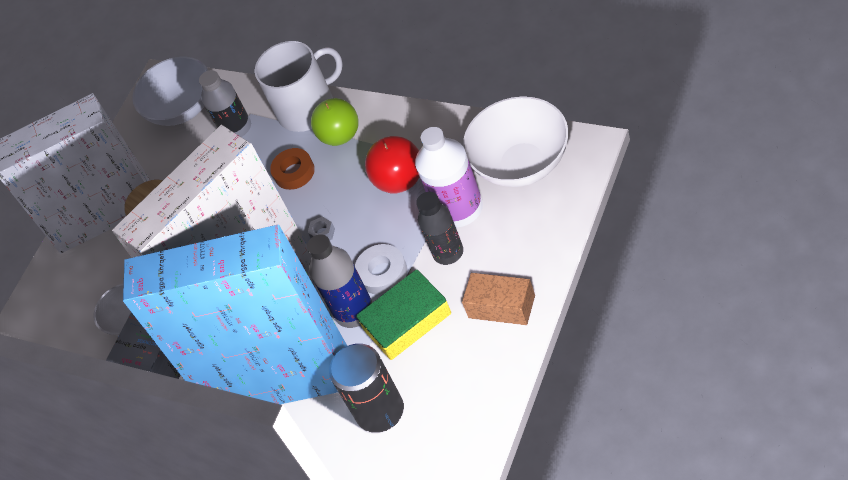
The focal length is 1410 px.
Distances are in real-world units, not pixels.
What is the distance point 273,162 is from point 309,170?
0.195 feet

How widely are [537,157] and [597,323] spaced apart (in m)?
0.86

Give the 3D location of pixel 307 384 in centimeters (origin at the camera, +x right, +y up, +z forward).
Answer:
(-15.0, -18.6, 181.7)

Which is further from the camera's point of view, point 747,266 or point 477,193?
point 747,266

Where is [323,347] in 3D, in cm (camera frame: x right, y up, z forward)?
(-12.5, -13.4, 174.9)

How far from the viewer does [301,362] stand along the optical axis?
1.77 meters

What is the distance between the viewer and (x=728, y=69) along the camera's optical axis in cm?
304.9

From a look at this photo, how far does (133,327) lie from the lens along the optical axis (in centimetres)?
189.5

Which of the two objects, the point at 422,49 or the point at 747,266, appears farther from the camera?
the point at 422,49

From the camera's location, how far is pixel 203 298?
5.375 ft

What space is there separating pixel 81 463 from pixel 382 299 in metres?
0.53

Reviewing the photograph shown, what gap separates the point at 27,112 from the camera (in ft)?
11.48

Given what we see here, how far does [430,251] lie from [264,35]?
5.487 feet

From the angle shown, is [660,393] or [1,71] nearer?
[660,393]

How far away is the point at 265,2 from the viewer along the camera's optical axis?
3518 mm

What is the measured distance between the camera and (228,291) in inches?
64.24

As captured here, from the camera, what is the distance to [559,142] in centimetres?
196.1
